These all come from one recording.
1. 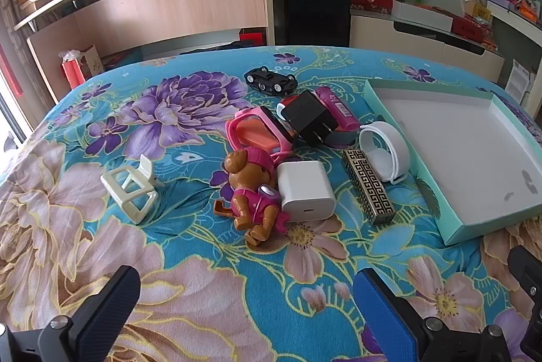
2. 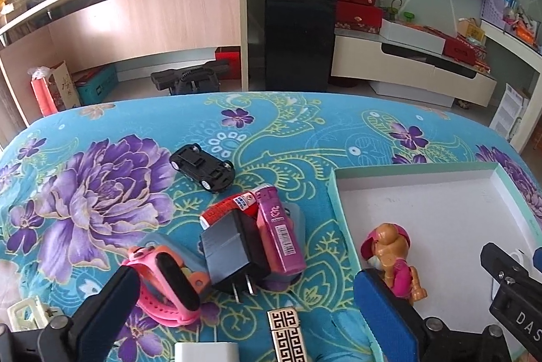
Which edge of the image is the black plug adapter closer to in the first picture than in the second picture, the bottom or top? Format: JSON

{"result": "top"}

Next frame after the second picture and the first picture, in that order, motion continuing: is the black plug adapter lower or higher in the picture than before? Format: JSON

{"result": "higher"}

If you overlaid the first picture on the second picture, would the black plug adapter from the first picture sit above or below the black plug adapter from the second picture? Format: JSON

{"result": "above"}

